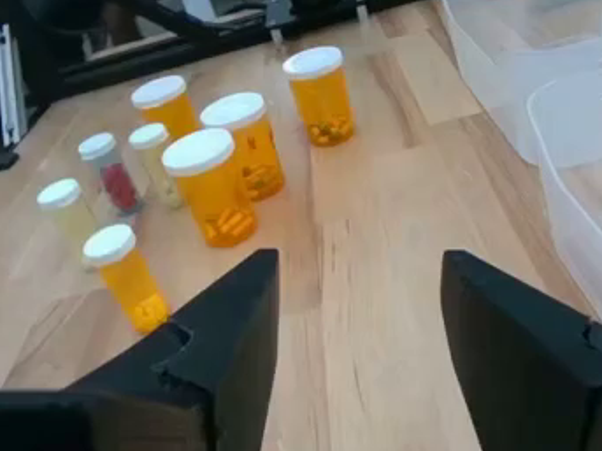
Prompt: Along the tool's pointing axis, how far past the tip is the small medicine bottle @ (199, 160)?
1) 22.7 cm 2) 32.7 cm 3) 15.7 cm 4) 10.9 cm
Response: 1) 22.7 cm

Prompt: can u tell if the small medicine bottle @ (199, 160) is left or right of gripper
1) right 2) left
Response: 2) left

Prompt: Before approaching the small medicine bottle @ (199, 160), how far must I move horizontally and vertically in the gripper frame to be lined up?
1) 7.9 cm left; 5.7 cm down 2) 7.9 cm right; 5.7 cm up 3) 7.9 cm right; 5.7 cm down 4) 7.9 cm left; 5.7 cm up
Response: 1) 7.9 cm left; 5.7 cm down

